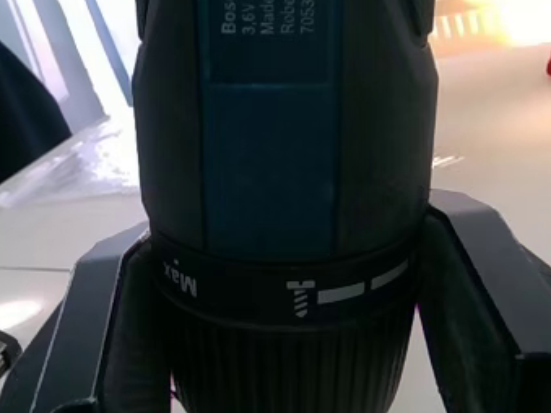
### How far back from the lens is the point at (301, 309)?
In camera coordinates, the point at (301, 309) has a depth of 7.5 cm.

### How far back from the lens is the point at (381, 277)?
The depth of the point at (381, 277) is 7.7 cm.

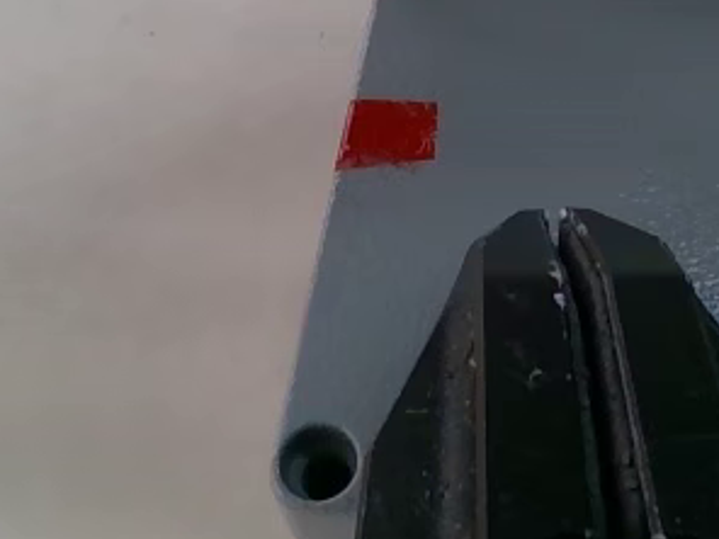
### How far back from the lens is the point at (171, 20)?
In camera coordinates, the point at (171, 20) has a depth of 19.3 cm.

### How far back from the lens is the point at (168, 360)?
The depth of the point at (168, 360) is 15.6 cm.

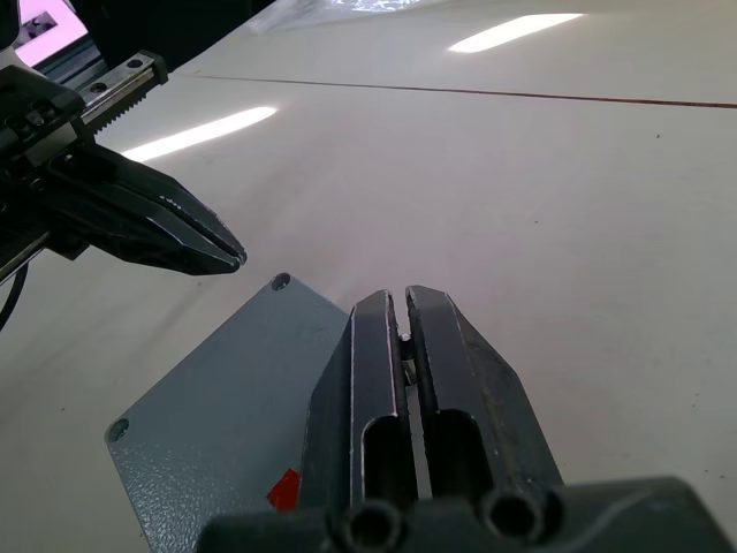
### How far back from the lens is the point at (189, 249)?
In camera coordinates, the point at (189, 249) has a depth of 14.6 cm.

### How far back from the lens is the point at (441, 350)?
The depth of the point at (441, 350) is 7.2 cm.

